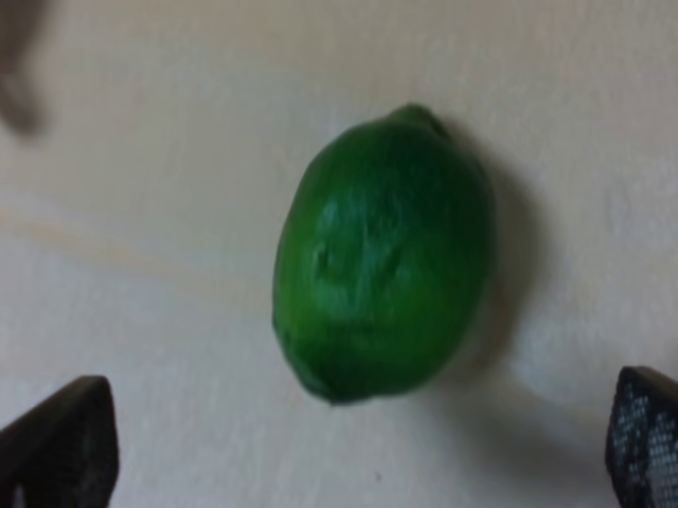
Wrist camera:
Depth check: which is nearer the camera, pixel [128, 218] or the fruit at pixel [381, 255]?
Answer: fruit at pixel [381, 255]
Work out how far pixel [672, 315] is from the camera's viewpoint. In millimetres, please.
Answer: 204
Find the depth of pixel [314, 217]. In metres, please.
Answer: 0.167
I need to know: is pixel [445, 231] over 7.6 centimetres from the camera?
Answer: Yes.
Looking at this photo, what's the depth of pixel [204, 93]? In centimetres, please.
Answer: 21.8
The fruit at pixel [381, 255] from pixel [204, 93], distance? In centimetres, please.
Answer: 9.8
